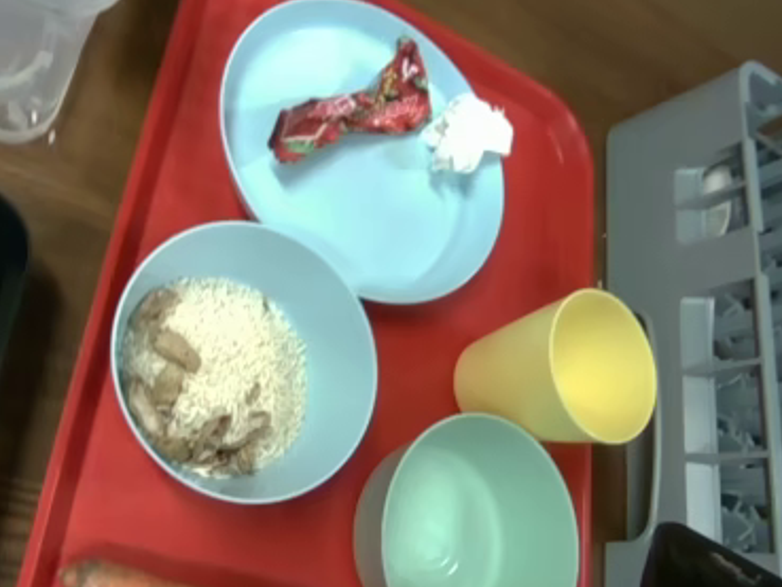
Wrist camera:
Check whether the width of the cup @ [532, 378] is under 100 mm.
yes
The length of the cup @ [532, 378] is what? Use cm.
10.0 cm
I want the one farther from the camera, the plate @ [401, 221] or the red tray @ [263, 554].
the plate
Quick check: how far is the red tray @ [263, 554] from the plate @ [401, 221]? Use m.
0.199 m
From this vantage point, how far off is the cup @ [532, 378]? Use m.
0.326 m
